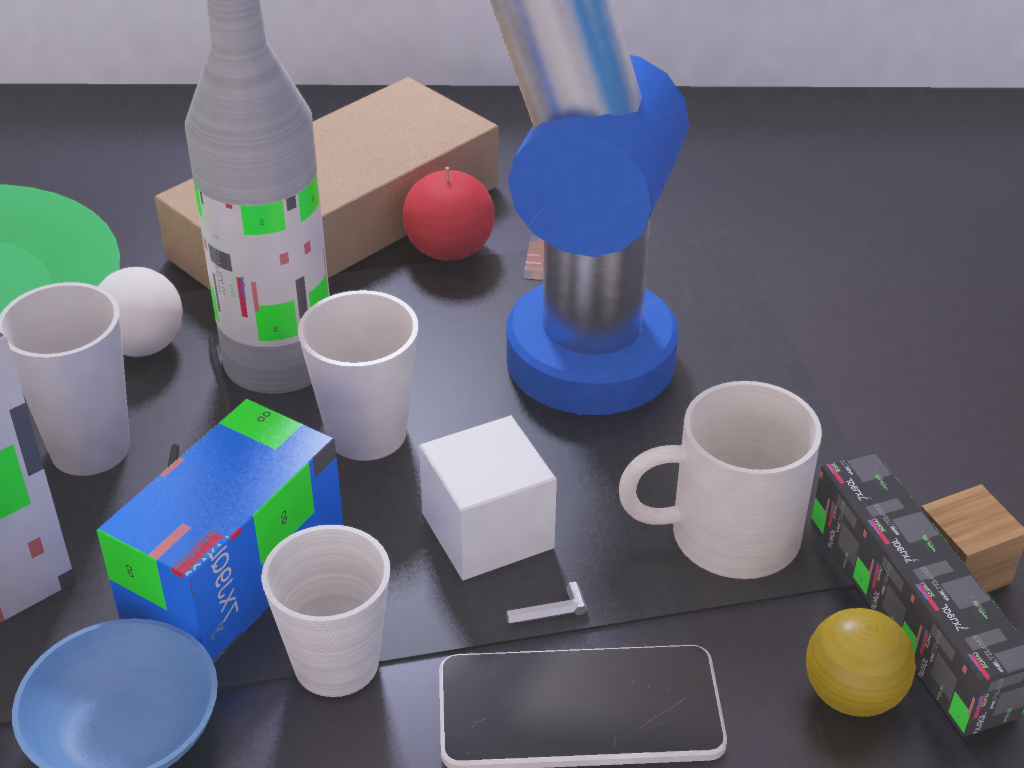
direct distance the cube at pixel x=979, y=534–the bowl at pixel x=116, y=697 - 48 centimeters
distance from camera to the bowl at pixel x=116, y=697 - 81 centimeters
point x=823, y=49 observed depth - 128 centimeters
